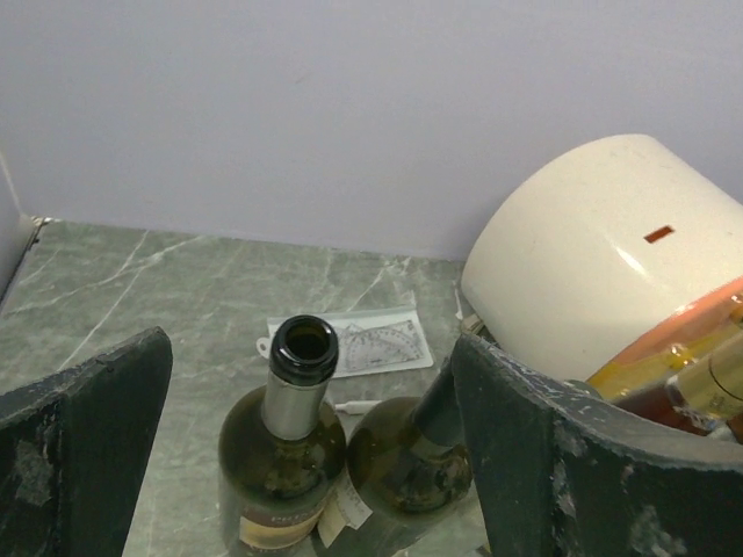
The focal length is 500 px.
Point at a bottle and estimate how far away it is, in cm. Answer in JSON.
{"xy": [282, 435], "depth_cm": 24.8}
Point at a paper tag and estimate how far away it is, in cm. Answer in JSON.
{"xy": [347, 511], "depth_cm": 30.6}
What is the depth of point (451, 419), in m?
0.227
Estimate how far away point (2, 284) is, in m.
0.567
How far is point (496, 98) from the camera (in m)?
0.504
